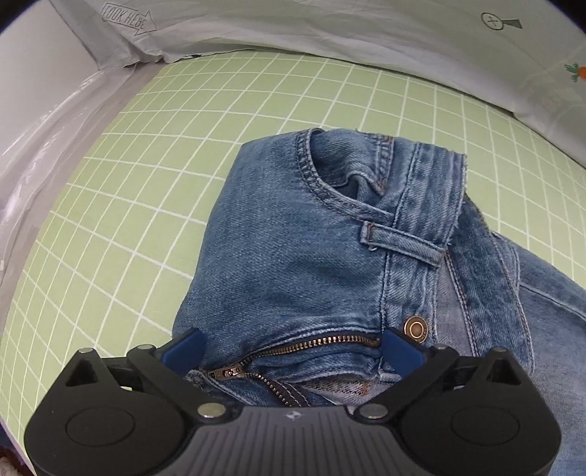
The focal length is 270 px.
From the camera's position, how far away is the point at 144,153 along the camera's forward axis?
0.878ft

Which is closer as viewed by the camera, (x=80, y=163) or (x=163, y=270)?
(x=163, y=270)

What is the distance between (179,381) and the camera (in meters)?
0.069

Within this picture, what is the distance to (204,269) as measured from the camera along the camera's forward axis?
0.497ft

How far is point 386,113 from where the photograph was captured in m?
0.254

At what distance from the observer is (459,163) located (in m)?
0.150

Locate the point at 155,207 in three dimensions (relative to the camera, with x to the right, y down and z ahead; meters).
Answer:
(-0.135, -0.050, 0.234)

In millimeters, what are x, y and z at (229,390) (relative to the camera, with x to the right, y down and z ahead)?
(-35, 70, 130)

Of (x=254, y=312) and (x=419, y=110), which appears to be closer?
(x=254, y=312)

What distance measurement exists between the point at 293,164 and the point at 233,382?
0.131 metres

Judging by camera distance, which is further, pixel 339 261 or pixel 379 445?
pixel 339 261

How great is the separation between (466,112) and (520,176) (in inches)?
4.16

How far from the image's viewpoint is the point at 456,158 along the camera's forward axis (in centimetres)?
15.2

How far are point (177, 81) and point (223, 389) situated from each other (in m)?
0.429

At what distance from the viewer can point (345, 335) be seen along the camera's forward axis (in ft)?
0.423

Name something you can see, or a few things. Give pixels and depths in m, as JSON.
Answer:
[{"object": "jeans", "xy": [293, 264], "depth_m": 0.137}, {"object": "green mat", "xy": [110, 205], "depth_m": 0.244}]

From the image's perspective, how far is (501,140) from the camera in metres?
0.233

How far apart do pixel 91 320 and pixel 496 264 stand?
328 millimetres
